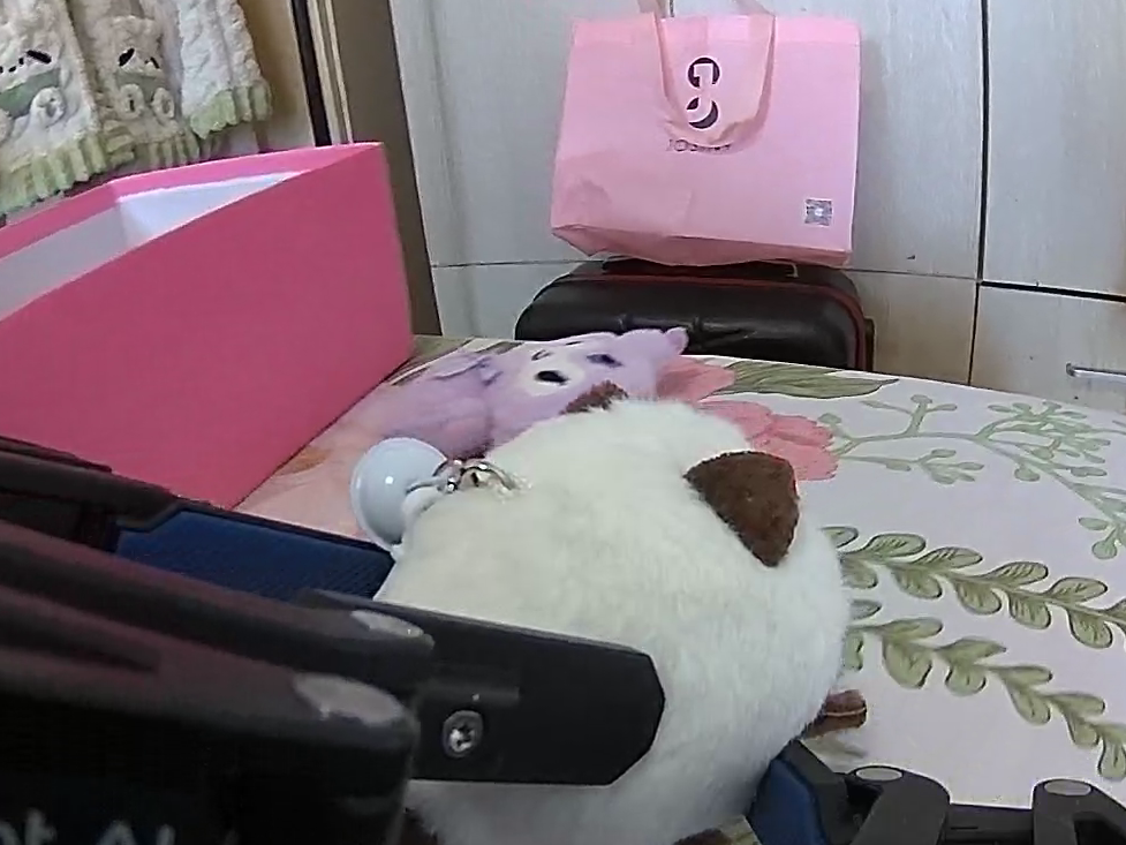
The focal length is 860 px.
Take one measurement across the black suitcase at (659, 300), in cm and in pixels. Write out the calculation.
True size: about 34.7 cm
Edges: (542, 290), (869, 320)
Apparent size = sqrt((869 - 542)^2 + (320 - 290)^2) = 328 px
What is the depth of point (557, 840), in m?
0.11
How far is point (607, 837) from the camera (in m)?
0.11
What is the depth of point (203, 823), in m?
0.05
